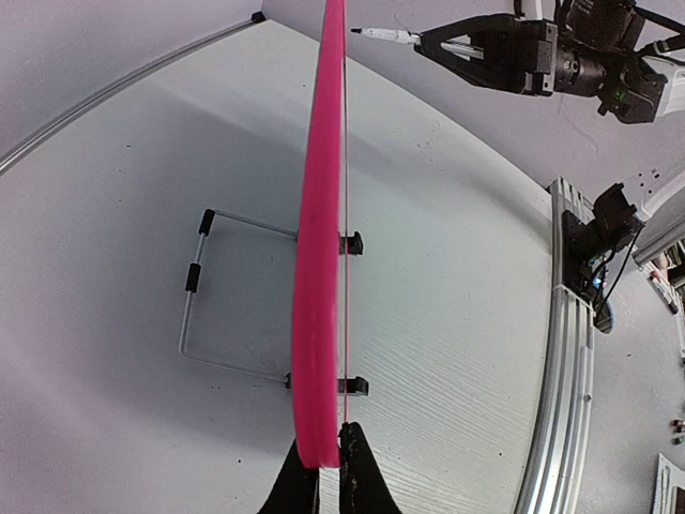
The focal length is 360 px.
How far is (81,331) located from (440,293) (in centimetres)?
38.7

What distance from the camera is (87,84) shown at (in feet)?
1.327

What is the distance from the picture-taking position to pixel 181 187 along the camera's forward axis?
37.9 cm

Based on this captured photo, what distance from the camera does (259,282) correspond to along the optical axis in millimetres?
354

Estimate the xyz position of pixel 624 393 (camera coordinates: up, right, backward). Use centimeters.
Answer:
(-24.0, 48.8, -44.3)

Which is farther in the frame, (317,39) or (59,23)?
(317,39)

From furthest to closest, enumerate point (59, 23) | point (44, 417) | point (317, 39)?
point (317, 39) → point (59, 23) → point (44, 417)

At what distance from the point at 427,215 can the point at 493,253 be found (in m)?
0.118

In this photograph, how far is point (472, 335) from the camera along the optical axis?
0.409 meters

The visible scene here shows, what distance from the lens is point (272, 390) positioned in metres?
0.303

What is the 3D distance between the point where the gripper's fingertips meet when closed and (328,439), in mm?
43

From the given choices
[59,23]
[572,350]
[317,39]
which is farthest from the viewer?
[317,39]

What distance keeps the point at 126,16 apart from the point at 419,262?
536 mm

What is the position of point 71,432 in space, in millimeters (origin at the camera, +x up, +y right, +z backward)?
(-150, -216, -220)

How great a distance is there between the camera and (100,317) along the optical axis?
0.917 feet

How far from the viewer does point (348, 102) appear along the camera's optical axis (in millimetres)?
573

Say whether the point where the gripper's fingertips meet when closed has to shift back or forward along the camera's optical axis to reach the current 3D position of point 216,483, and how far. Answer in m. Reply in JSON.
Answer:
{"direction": "forward", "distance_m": 0.151}

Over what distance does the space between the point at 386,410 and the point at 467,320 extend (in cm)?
15.8

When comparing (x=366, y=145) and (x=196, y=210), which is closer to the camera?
(x=196, y=210)

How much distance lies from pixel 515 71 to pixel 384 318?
274 mm

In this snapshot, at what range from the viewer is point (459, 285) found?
443mm

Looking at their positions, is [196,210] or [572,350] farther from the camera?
[572,350]

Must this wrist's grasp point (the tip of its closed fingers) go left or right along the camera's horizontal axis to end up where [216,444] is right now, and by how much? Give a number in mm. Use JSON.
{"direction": "left", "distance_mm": 97}

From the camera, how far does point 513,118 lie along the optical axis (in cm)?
64.1

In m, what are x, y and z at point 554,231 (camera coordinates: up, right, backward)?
(0.034, 0.412, -0.593)

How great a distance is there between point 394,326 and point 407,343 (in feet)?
0.076

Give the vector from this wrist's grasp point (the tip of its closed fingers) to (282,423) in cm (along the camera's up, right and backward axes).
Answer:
(-9.8, -4.5, -19.6)
